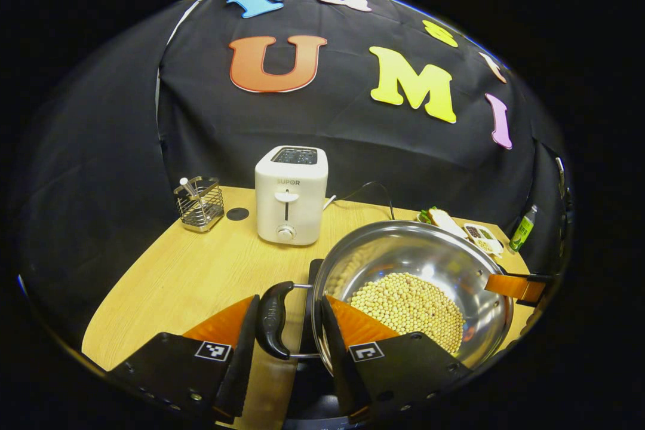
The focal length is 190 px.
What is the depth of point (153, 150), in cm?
45.6
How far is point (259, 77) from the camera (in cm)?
41.0
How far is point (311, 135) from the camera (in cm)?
52.6
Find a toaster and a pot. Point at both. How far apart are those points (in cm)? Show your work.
Toaster: pixel (293, 169), depth ~ 27.7 cm
Pot: pixel (391, 246), depth ~ 22.9 cm
Gap across the image ~ 18.2 cm
Depth gap = 27.7 - 22.9 = 4.8 cm
Distance = sqrt(gap across the image**2 + depth gap**2) = sqrt(18.2**2 + 4.8**2) = 18.8 cm
